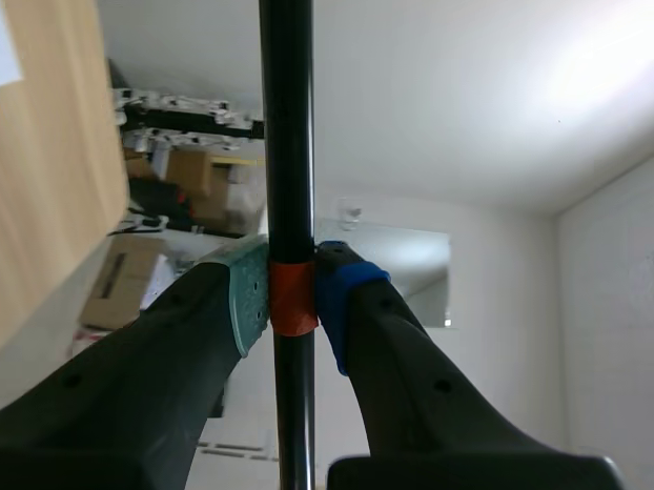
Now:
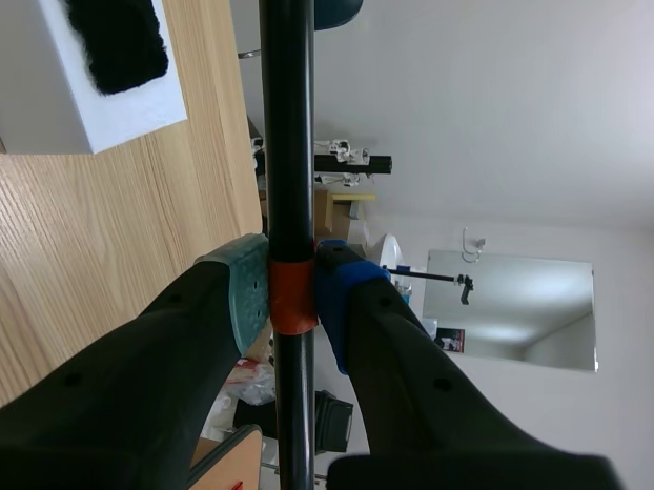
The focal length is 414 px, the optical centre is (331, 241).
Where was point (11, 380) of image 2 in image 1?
out of view
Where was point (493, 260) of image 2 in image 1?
[367, 228]
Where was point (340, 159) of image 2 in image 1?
[219, 121]
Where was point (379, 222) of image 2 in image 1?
[260, 188]
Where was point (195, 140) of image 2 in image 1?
[37, 100]
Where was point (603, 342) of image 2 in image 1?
[454, 301]
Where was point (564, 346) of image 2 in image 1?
[423, 306]
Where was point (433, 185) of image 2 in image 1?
[314, 154]
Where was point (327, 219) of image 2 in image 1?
[205, 182]
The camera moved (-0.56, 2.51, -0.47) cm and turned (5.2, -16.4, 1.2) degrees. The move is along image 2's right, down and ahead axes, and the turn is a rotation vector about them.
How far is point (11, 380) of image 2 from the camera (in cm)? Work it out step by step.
In image 1: out of view, so can't triangulate
Depth by eye ≈ 30.4 cm
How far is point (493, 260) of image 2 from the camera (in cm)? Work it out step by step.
In image 1: (367, 228)
Lens distortion: small
Corrected for the turn = (367, 228) rotated by (-5.2, 16.4, -1.2) degrees = (493, 264)
Disparity in y = 264 - 260 = 4 px, too small to triangulate
Depth by eye ≈ 240.2 cm
